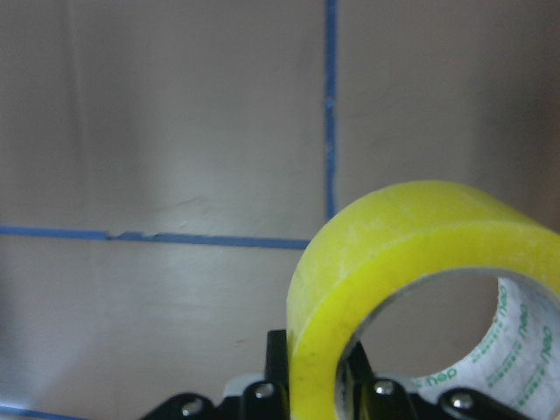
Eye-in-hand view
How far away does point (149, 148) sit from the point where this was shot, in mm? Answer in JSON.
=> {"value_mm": 386}
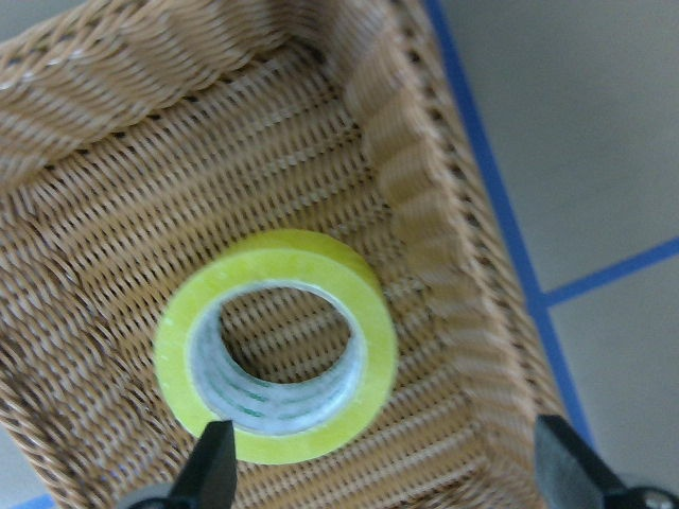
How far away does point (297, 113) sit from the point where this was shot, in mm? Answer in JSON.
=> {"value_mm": 255}
